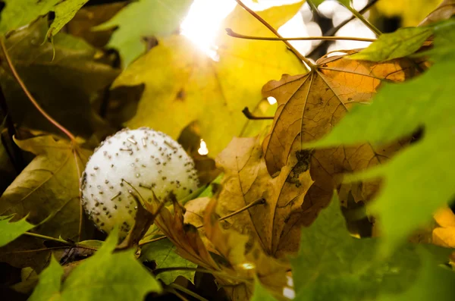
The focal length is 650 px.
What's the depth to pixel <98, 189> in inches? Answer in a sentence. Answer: The camera is 12.2 inches from pixel <98, 189>.
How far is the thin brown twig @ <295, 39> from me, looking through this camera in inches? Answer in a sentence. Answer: The camera is 11.2 inches from the thin brown twig @ <295, 39>.
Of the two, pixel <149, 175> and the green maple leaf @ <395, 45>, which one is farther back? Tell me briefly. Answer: Farther: pixel <149, 175>
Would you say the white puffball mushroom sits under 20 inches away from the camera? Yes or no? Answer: Yes.
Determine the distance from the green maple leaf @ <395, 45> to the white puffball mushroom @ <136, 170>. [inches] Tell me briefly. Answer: Straight line: 5.4 inches.
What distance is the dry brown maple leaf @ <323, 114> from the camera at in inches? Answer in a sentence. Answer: The depth is 11.4 inches.
